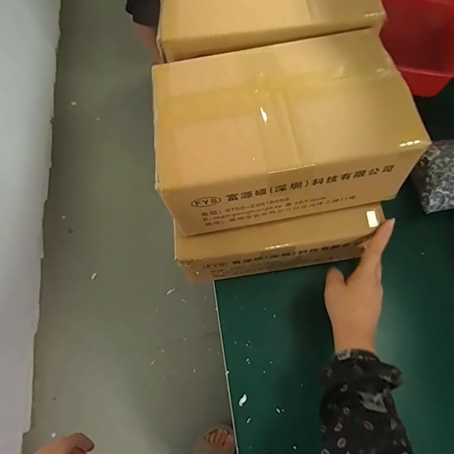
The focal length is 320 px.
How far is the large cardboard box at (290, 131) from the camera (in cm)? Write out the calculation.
Opposite edges: (155, 184), (428, 135)
True span ≈ 31.5 cm
Span in pixels = √((428 - 155)² + (184 - 135)²) = 277 px
Distance = focal length · true span / span in pixels = 320 · 31.5 / 277 = 36.4 cm
